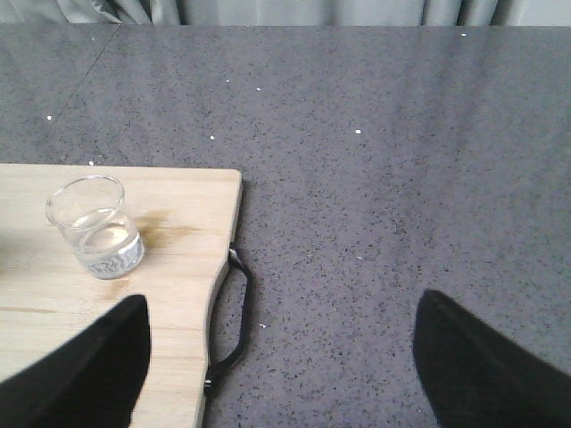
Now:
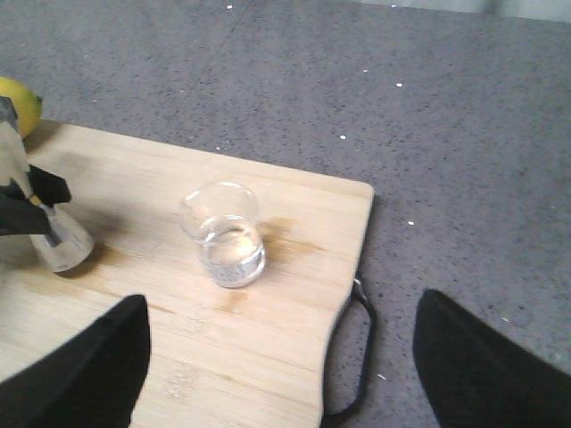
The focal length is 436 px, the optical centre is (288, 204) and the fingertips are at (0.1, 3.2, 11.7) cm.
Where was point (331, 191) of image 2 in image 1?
[202, 180]
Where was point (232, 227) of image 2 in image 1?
[108, 223]
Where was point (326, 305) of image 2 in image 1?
[205, 274]
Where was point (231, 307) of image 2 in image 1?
[114, 294]
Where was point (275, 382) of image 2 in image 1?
[162, 348]
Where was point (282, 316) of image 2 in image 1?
[164, 292]
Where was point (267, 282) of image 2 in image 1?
[147, 266]
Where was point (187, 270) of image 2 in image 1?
[67, 272]
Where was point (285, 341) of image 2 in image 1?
[168, 311]
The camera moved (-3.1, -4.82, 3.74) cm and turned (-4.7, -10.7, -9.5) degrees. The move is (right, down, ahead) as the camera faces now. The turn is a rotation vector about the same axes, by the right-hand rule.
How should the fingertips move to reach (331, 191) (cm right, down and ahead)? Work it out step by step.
In image 1: (202, 180)
Lens distortion: small
Corrected for the turn = (202, 180) rotated by (4.7, 10.7, 9.5) degrees = (292, 138)
Parallax in y = 138 - 191 = -53 px
Pixels from centre = 138 - 204 = -66 px
Depth = (focal length · move down - pixels from centre · move ahead) / parallax = (436 · (-4.82) - (-66) · 3.74) / (-53) = (-2101.52 - (-246.84)) / (-53) = -1854.68 / (-53) = 35.0 cm
Right of the camera = (x - centre x) · depth / focal length = (331 - 288) · 35.0 / 436 = 3.5 cm
Down from the camera = (y - centre y) · depth / focal length = (191 - 204) · 35.0 / 436 = -1.0 cm
From the fingertips = (right, down, depth) - fingertips = (3.5, -1.0, 35.0) - (0.1, 3.2, 11.7) = (3.4, -4.2, 23.3) cm
Between the fingers? no
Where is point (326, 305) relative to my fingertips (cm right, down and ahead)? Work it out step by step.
In image 1: (205, 274)
Lens distortion: small
Corrected for the turn = (205, 274) rotated by (4.7, 10.7, 9.5) degrees = (280, 229)
Parallax in y = 229 - 305 = -76 px
Pixels from centre = 229 - 204 = 25 px
Depth = (focal length · move down - pixels from centre · move ahead) / parallax = (436 · (-4.82) - 25 · 3.74) / (-76) = (-2101.52 - 93.5) / (-76) = -2195.02 / (-76) = 28.9 cm
Right of the camera = (x - centre x) · depth / focal length = (326 - 288) · 28.9 / 436 = 2.5 cm
Down from the camera = (y - centre y) · depth / focal length = (305 - 204) · 28.9 / 436 = 6.7 cm
From the fingertips = (right, down, depth) - fingertips = (2.5, 6.7, 28.9) - (0.1, 3.2, 11.7) = (2.4, 3.5, 17.2) cm
Between the fingers? no
